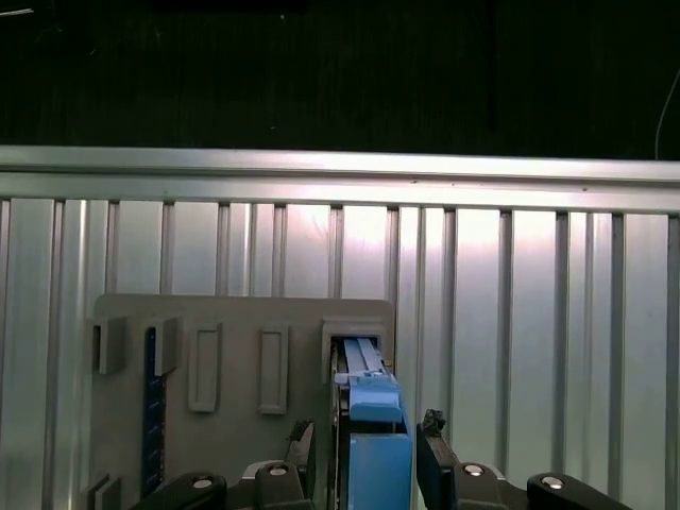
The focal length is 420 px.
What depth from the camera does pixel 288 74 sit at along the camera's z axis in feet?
3.57

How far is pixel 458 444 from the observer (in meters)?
0.29

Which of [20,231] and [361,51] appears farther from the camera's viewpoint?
[361,51]

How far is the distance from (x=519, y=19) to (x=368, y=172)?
3.560ft

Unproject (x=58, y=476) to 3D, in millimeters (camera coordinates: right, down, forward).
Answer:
(-197, 152, 291)

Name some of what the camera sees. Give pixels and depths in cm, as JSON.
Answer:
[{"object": "disk", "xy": [371, 408], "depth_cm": 14.1}]

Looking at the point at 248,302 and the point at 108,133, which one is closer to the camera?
the point at 248,302

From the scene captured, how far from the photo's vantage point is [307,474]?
0.392 feet

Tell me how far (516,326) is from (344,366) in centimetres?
15.4

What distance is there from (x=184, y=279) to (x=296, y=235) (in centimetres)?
8.5

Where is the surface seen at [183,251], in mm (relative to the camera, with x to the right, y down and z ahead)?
(-110, -6, 294)

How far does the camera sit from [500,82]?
1.09 metres

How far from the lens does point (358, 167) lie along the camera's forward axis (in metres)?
0.29

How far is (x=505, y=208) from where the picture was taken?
0.966 feet

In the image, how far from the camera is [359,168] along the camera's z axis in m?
0.29

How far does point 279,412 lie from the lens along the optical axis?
0.899ft

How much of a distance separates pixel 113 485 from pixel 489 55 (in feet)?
3.92
